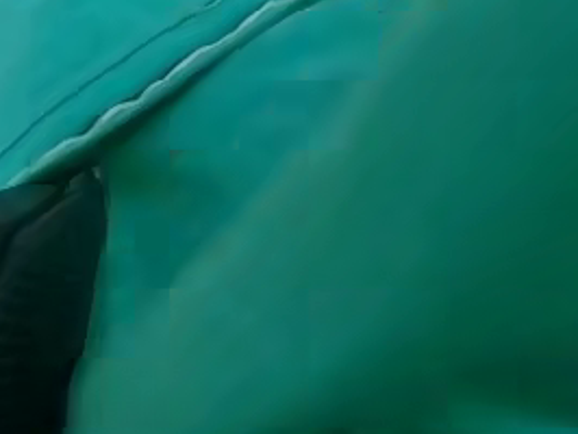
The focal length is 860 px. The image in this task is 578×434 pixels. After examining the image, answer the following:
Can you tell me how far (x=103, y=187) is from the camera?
92 millimetres

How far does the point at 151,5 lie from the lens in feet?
0.366

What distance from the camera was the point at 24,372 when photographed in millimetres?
76

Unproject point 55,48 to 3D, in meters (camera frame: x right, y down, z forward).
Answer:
(-0.031, -0.022, 0.110)

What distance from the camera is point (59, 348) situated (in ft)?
0.277

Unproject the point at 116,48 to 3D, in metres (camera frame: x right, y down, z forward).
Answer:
(-0.022, -0.022, 0.108)

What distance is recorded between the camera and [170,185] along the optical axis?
10.1 cm

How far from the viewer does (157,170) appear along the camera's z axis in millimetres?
102

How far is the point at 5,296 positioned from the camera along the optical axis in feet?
0.237

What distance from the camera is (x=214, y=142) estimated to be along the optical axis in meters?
0.103

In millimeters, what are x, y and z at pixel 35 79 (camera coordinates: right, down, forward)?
(-33, -18, 109)

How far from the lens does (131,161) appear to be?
10.2cm
